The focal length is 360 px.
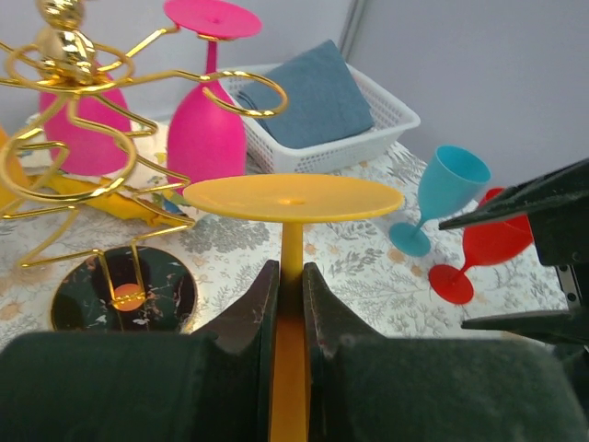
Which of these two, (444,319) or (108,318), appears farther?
(444,319)

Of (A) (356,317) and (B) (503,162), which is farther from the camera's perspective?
(B) (503,162)

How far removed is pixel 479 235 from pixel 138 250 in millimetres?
438

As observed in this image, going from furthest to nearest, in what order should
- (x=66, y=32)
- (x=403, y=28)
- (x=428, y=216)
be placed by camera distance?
(x=403, y=28) > (x=428, y=216) > (x=66, y=32)

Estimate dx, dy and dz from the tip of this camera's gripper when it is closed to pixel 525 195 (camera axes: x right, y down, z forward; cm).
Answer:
(13.8, -3.6, 5.8)

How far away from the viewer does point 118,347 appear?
33 millimetres

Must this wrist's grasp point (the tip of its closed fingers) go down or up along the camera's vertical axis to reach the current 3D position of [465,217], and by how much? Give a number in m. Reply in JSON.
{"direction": "up", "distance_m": 0.024}

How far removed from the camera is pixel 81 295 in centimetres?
39.6

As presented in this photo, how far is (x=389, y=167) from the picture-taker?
75.0cm

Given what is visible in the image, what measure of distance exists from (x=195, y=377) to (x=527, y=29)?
805mm

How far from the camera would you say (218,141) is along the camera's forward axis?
333 mm

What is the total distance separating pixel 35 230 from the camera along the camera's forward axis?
0.460m

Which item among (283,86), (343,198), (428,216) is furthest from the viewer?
(283,86)

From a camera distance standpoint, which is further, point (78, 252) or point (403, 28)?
point (403, 28)

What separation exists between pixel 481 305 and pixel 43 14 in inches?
23.64

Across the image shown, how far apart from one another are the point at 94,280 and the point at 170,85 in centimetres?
42.7

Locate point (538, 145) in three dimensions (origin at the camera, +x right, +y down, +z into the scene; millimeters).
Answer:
(461, -154, 673)

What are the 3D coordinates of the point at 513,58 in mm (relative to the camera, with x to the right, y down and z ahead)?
(401, -310, 655)

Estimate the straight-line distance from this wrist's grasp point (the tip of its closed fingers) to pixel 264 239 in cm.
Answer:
39.2

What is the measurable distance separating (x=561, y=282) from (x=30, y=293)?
1.682 feet

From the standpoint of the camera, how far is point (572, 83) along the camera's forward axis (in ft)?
1.985

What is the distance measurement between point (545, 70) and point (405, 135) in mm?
311

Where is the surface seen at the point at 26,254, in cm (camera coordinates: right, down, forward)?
(-33.3, 3.5, 43.5)

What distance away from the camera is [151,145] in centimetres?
56.5

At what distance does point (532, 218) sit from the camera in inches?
9.77

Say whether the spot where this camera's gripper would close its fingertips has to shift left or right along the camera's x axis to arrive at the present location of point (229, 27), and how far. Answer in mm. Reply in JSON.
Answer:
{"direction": "left", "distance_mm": 48}

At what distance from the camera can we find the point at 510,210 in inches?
8.28
